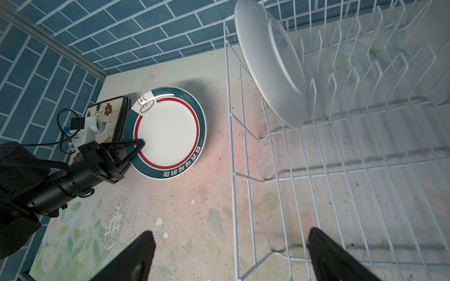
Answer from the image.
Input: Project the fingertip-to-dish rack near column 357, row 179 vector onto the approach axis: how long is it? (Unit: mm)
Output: About 142 mm
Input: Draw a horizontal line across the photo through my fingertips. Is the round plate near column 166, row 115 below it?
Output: No
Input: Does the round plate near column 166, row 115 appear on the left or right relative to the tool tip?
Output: Left
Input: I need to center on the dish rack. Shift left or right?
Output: Right
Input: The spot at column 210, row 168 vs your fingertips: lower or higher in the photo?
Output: Higher
